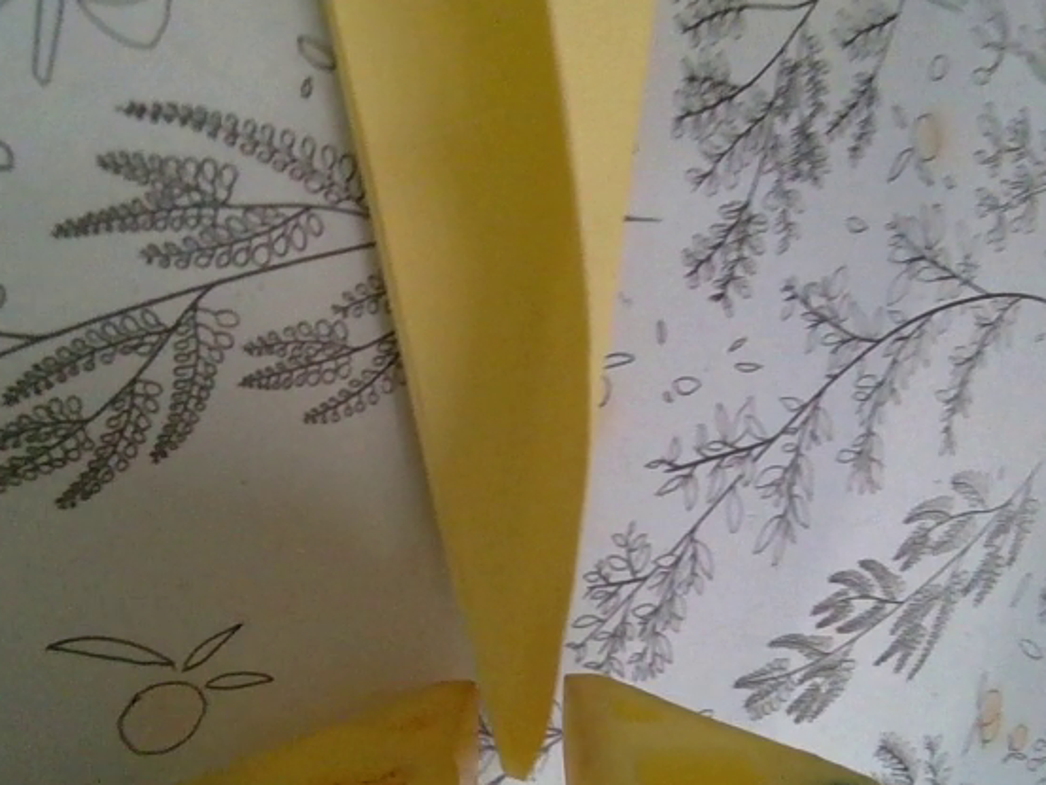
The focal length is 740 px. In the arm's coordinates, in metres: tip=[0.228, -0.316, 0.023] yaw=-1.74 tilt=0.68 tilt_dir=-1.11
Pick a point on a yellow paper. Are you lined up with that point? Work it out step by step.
Yellow paper: pixel (494, 169)
Going straight down, the gripper lands at: (517, 710)
Error right in the picture ≈ -0.003 m
Error up in the picture ≈ 0.066 m
Picture right, in the arm's axes = (cos(yaw), sin(yaw)) = (cos(-1.74), sin(-1.74)) = (-0.168, -0.986)
Picture up, in the arm's axes = (-sin(yaw), cos(yaw)) = (0.986, -0.168)
Move = error right · picture right + error up · picture up = -0.003 · (-0.168, -0.986) + 0.066 · (0.986, -0.168) = (0.066, -0.008) m
New position = tip + move = (0.228, -0.316) + (0.066, -0.008) = (0.294, -0.324) m
Distance to move = √(0.066² + (-0.008)²) = 0.066 m
Lined up (within 0.02 m)? 0.066 ≥ 0.02, so no
